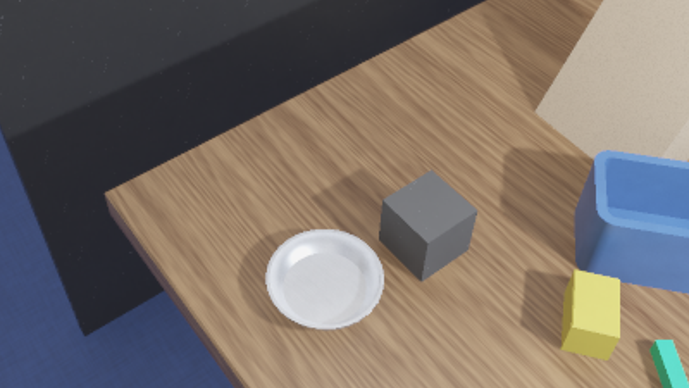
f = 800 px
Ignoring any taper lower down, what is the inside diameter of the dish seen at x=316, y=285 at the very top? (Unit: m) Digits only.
0.08

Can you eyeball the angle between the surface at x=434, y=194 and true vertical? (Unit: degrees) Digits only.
90

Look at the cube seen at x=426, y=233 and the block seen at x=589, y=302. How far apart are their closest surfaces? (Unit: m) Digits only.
0.07

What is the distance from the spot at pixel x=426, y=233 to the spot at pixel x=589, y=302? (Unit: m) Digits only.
0.11

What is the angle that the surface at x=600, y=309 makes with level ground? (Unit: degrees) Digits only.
0

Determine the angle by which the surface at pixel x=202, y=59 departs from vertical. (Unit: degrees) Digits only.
0

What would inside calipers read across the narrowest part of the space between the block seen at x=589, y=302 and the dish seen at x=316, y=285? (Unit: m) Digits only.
0.12

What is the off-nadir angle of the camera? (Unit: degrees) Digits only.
40

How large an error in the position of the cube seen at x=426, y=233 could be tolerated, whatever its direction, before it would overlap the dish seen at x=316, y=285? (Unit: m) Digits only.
0.02

